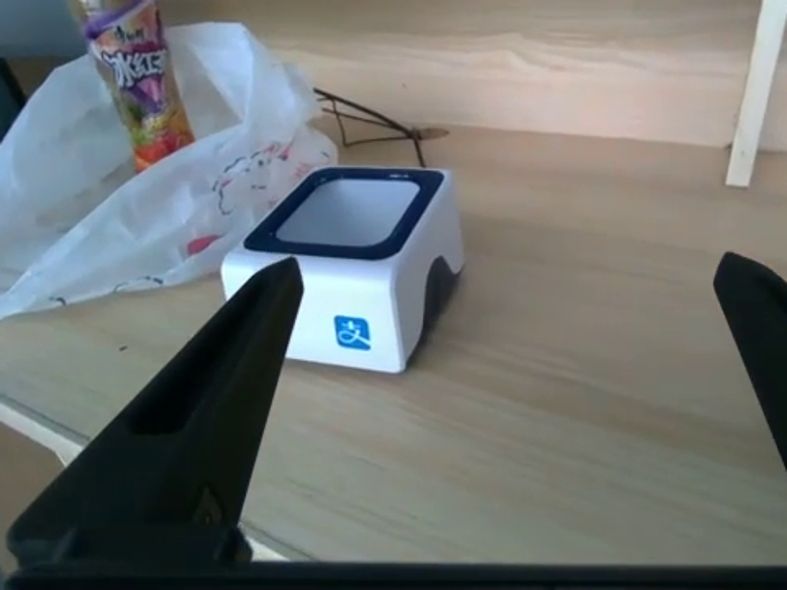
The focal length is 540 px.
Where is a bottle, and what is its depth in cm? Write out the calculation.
Position in the image: (150, 84)
Endpoints: (109, 84), (169, 59)
Apparent size = √((169 - 109)² + (84 - 59)²) = 65 px
True size ≈ 5.2 cm
Distance from the camera = focal length · true size / apparent size = 540 · 5.2 / 65 = 43.2 cm
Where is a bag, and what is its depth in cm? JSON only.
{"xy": [76, 230], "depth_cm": 32.8}
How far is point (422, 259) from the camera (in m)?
0.27
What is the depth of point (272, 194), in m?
0.40
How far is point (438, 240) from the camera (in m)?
0.29
